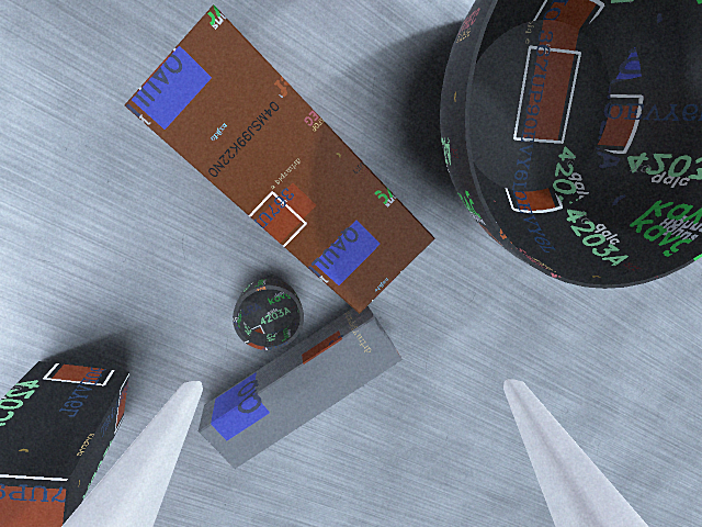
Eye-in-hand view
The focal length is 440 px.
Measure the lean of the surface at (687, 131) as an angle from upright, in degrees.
25
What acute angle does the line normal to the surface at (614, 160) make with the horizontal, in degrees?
41
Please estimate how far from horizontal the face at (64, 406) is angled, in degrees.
90
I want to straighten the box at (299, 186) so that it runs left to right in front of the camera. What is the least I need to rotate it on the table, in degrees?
45
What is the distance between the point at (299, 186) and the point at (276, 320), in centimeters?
8.3
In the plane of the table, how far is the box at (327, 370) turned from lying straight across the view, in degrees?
32
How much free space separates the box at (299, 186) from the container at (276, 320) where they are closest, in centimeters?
1.8
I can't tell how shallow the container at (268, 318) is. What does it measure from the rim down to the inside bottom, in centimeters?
1.3
